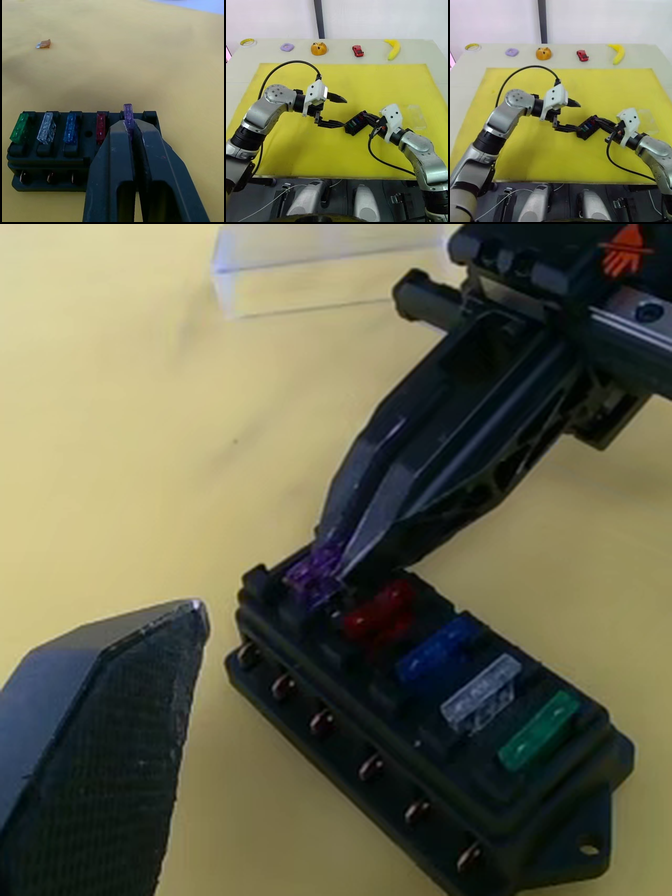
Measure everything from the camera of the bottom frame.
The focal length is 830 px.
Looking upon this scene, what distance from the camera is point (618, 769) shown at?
0.558 ft

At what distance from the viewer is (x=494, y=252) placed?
17.9cm

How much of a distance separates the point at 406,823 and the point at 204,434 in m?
0.17

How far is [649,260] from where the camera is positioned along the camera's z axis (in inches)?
6.64

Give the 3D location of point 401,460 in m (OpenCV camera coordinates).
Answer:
(0.014, -0.022, 0.178)

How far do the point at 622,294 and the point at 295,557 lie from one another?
9.5 centimetres

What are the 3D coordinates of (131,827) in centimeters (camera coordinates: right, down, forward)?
(-1.9, 2.5, 8.0)

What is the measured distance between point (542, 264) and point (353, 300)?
6.70 inches

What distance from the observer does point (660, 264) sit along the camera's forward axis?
0.557 ft

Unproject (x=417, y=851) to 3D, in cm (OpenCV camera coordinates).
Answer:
(1.7, 6.0, 16.9)

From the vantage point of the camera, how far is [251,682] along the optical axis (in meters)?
0.21

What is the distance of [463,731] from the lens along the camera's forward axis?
0.17 m

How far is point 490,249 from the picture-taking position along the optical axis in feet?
0.59

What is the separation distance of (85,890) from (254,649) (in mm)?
135

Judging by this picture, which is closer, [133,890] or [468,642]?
[133,890]

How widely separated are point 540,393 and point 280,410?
139 millimetres

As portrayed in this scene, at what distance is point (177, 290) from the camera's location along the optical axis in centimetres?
37.0

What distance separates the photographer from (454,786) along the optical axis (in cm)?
16.0

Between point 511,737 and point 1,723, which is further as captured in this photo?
point 511,737

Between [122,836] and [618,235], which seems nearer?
[122,836]

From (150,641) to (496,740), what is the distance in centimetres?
9.7
